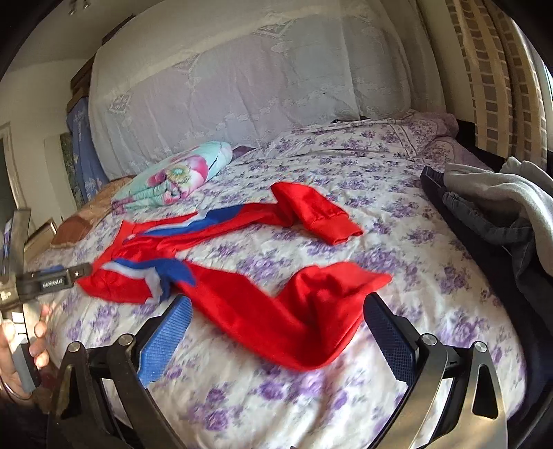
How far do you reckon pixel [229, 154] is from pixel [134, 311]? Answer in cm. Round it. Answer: Roughly 81 centimetres.
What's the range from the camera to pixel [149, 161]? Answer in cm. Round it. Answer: The depth is 99 centimetres.
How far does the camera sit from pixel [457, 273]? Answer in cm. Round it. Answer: I'd say 19 centimetres.
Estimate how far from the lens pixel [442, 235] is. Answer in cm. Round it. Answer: About 26 centimetres from the camera.
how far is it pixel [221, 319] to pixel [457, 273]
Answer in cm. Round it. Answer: Roughly 28 centimetres.
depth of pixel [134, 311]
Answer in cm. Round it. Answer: Depth: 25 centimetres.
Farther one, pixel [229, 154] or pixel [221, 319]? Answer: Looks like pixel [229, 154].
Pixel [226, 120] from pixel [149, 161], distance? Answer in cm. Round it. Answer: Somewhere around 52 centimetres.
